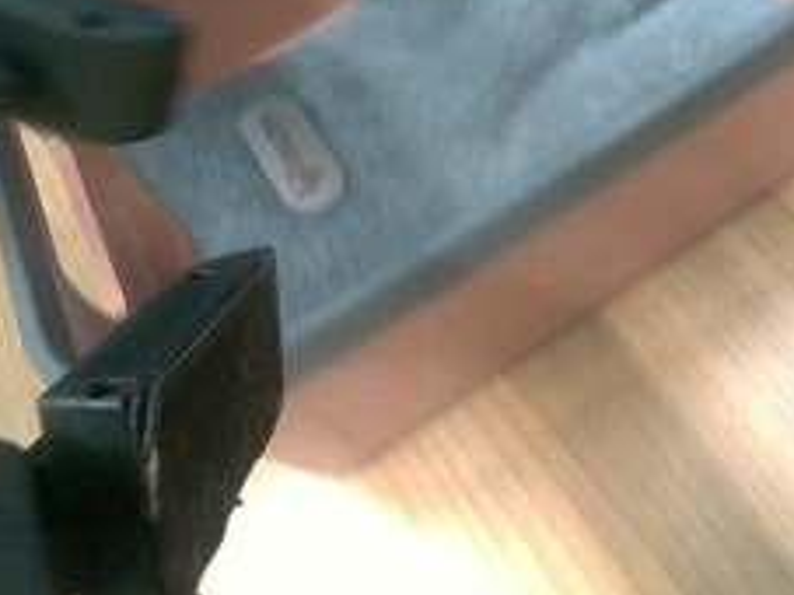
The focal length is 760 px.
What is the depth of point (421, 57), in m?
0.21
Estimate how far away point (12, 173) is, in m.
0.19
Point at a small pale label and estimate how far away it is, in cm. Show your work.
Position in the image: (278, 131)
Endpoints: (267, 172), (319, 137)
Size in the image = sqrt((319 - 267)**2 + (172 - 137)**2) = 63 px
True size ~ 1.6 cm
Distance from the camera = focal length * true size / size in the image = 760 * 1.6 / 63 = 19.3 cm
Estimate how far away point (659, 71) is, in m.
0.20
